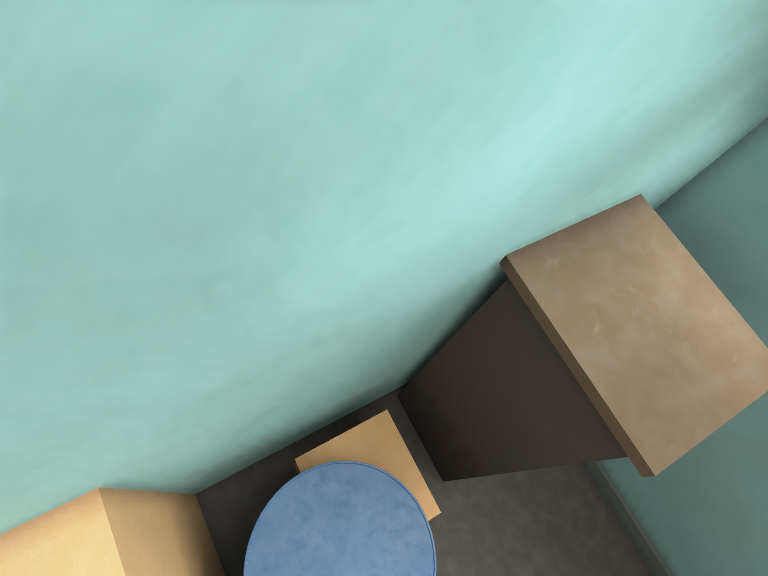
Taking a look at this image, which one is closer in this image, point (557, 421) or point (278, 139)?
point (278, 139)

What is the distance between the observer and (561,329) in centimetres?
76.0

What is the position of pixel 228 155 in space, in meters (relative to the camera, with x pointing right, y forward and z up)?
(-0.088, 0.266, 0.075)

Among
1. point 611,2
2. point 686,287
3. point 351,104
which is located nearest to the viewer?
point 351,104

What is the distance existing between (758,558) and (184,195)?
172.5 centimetres

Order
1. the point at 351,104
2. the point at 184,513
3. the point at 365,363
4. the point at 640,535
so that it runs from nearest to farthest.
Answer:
the point at 351,104 < the point at 365,363 < the point at 184,513 < the point at 640,535

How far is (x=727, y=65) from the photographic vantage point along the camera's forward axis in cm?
53.7

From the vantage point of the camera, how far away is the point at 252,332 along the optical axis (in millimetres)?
527

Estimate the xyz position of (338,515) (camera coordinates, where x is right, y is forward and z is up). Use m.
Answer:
(-0.109, 1.118, -0.544)

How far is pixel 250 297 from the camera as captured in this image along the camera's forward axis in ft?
1.46

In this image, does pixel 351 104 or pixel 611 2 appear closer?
pixel 351 104

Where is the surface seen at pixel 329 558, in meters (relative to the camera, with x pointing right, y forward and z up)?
(-0.126, 1.078, -0.624)

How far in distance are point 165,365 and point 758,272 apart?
3.792ft

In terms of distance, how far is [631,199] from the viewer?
2.967 feet

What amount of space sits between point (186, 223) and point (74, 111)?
10.8 cm

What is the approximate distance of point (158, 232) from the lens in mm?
294

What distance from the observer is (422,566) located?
110.3 centimetres

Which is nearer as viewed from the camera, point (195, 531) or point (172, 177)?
point (172, 177)

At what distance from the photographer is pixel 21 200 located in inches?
8.80

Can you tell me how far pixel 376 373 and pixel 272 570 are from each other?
50.5 centimetres

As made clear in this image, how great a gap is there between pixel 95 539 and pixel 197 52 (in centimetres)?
86.5

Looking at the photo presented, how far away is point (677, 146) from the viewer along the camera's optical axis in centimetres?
74.0

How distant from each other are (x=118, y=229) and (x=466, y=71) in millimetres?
238
